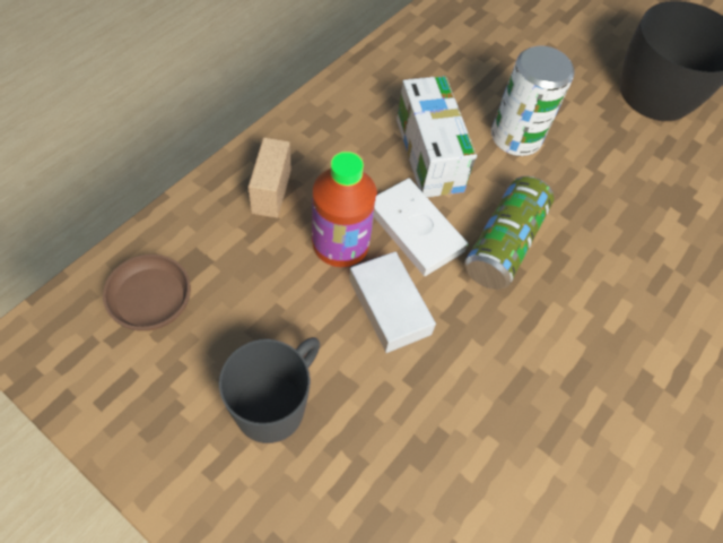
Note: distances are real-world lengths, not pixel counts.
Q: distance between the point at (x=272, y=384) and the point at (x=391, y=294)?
15.0 centimetres
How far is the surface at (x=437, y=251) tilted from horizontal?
0°
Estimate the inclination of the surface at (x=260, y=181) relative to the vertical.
89°
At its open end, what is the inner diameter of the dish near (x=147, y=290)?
8.1 centimetres
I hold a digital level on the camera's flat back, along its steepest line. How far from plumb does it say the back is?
60°
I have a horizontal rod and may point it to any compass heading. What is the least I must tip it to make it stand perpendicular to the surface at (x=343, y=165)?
90°
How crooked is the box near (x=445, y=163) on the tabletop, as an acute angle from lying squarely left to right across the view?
78°
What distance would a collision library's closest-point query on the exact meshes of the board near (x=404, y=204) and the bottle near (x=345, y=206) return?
2.1 centimetres
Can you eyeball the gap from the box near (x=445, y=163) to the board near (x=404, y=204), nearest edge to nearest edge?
0.5 centimetres
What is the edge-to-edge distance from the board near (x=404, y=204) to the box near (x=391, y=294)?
2.1 centimetres
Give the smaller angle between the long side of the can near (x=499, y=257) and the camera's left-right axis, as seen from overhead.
60°
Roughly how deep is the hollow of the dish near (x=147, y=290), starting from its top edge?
1.4 centimetres
